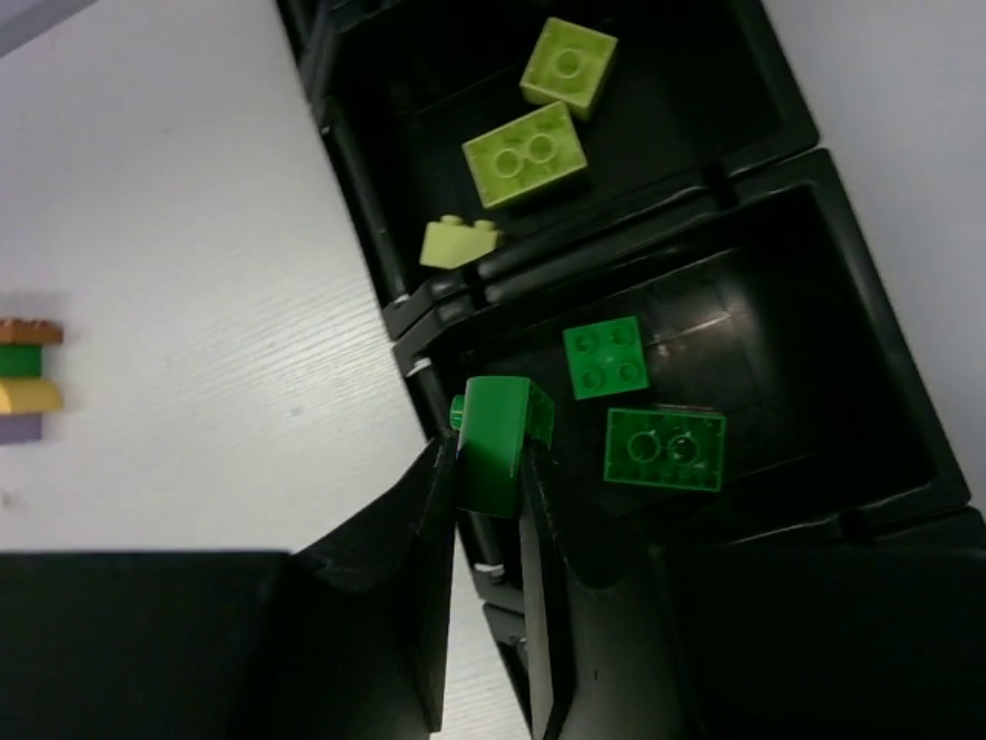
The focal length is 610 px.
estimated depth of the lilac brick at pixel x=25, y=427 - 0.352 m
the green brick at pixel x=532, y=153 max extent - 0.048 m
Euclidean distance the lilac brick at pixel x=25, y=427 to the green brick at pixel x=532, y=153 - 0.329 m
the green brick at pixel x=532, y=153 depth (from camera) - 0.267 m
